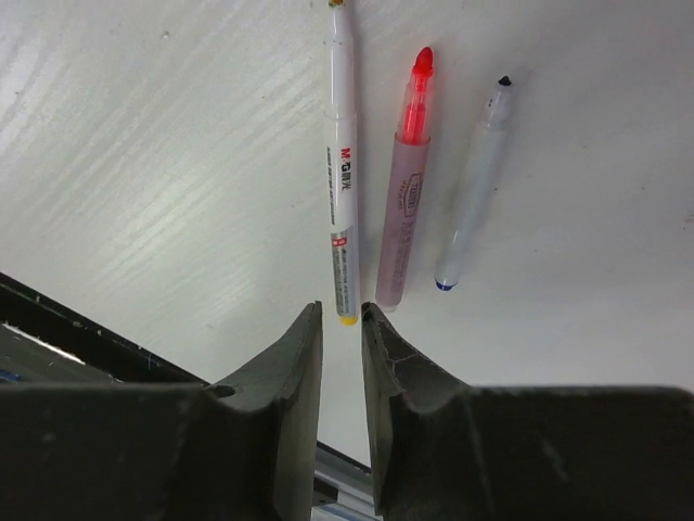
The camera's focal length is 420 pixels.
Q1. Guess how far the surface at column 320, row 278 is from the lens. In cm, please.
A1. 18 cm

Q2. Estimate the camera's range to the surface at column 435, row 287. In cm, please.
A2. 18 cm

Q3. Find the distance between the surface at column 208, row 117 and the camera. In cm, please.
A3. 13 cm

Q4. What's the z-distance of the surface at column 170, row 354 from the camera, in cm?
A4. 24 cm

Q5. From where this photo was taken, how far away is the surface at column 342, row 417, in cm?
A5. 28 cm

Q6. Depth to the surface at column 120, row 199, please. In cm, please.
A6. 16 cm

